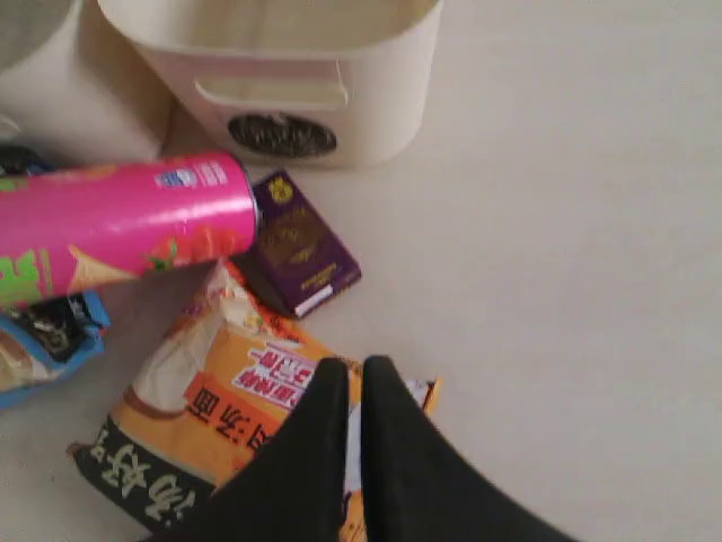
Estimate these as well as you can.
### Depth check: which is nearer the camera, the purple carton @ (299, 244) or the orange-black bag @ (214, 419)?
Closer: the orange-black bag

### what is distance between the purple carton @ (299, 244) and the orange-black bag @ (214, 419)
Estimated: 11.2 cm.

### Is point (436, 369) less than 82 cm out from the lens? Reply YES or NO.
YES

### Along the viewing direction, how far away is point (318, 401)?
Close to 9.5 cm.

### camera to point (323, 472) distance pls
7.4 cm from the camera.

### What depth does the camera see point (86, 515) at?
That's 33.2 cm.

